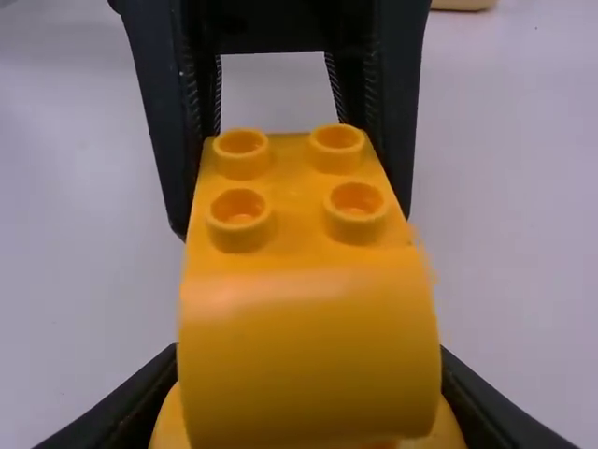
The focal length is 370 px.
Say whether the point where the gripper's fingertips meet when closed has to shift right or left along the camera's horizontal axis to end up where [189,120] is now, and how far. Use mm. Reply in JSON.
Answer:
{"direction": "left", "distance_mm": 20}

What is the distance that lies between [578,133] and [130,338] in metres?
0.235

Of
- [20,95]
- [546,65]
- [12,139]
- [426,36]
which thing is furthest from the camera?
[426,36]

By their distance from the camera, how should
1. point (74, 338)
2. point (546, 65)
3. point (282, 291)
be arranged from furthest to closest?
point (546, 65) > point (74, 338) > point (282, 291)

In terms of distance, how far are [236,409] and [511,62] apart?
302mm

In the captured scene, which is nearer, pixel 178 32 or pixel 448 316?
pixel 178 32

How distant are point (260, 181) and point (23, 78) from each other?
0.839ft

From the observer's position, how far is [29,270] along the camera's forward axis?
0.128 m

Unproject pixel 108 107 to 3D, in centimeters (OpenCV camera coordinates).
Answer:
(-11.0, -7.0, 20.9)

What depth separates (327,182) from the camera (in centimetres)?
6.4

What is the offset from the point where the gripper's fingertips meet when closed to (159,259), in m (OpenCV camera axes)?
(-0.052, -0.024, 0.038)

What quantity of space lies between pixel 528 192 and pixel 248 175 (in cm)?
14.6

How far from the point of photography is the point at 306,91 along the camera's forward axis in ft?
0.735

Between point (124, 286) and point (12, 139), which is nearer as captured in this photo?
point (124, 286)

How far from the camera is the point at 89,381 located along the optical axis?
0.102 meters

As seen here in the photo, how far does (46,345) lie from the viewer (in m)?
0.109

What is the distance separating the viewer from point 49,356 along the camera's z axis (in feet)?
0.351

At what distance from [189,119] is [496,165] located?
15.9 centimetres

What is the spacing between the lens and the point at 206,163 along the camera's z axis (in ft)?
0.223

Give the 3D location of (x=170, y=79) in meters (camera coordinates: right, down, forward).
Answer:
(-0.023, -0.026, 0.063)

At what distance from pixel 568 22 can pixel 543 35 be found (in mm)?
48

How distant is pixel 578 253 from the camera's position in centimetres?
13.7

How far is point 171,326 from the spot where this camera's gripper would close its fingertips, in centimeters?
4.5

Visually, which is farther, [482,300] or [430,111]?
[430,111]

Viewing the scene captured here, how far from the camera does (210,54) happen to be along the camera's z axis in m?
0.114

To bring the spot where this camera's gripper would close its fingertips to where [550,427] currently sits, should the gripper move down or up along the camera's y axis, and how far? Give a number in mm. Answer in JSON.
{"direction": "down", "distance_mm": 17}

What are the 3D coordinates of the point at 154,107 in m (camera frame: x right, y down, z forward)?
(-0.025, -0.021, 0.064)
